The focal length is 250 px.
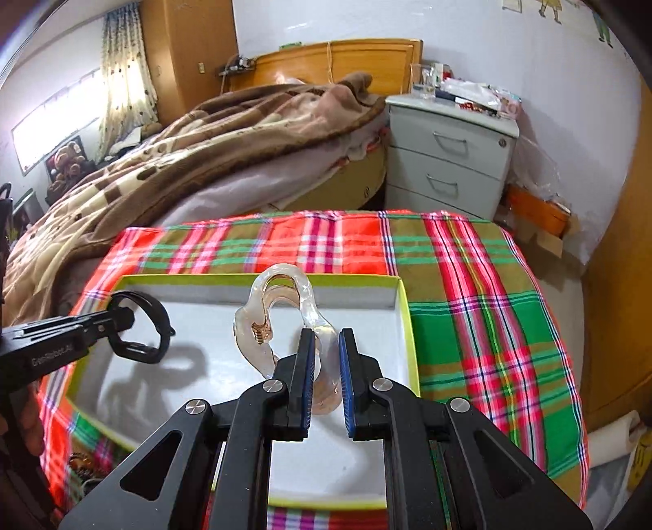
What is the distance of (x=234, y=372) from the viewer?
16.7cm

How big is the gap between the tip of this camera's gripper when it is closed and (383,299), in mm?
79

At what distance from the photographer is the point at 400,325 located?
16.5 cm

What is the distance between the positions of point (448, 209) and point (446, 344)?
26.39 inches

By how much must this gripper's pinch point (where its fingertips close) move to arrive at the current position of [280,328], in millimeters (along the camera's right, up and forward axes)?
(-35, -6, 62)

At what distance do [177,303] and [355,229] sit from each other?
199mm

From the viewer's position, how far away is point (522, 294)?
0.19 meters

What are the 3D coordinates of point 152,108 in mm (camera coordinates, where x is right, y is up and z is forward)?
(-1598, 1535, 1532)

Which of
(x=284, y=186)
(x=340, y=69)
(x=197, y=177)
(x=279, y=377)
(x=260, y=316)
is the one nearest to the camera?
(x=279, y=377)

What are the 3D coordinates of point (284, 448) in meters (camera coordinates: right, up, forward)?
(-0.025, -0.110, 0.129)

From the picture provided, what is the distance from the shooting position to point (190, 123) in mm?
938

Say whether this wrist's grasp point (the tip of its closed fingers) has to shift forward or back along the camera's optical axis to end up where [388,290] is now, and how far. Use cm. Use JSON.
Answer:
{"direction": "forward", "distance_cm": 5.7}

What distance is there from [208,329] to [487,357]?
0.745ft

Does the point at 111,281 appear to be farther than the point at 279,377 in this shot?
Yes

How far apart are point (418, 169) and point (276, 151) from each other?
0.45 meters

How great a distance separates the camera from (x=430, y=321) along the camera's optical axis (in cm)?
18.7

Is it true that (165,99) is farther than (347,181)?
Yes

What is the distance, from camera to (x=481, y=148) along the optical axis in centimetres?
52.7

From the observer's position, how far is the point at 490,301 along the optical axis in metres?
0.19

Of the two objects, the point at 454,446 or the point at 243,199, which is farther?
the point at 243,199

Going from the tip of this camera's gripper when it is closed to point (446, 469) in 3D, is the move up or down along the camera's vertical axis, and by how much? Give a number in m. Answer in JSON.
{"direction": "down", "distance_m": 0.018}

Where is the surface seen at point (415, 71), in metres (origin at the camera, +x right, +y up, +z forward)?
(0.380, 0.841, 0.735)

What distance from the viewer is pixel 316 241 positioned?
253 millimetres

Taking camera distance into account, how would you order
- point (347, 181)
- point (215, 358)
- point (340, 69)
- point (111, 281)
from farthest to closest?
point (340, 69), point (347, 181), point (111, 281), point (215, 358)

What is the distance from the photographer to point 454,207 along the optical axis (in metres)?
0.69

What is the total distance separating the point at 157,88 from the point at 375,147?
2125mm
